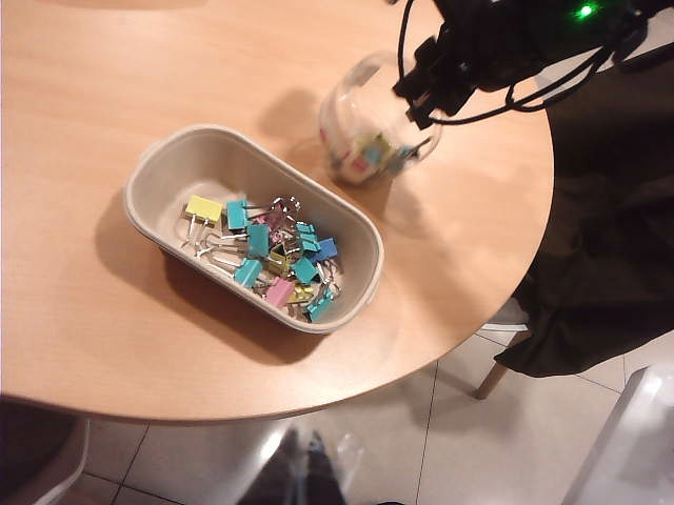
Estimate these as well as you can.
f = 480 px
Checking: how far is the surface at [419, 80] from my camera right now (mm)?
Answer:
Estimated at 366 millimetres.
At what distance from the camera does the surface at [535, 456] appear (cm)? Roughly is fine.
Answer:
Around 119 centimetres.
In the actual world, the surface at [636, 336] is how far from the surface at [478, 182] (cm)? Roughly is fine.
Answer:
approx 43 centimetres
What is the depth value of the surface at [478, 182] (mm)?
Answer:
The surface at [478, 182] sits about 512 millimetres away.
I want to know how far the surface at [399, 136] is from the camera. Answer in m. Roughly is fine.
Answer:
Roughly 0.39 metres.
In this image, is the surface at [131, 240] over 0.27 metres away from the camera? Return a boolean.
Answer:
True
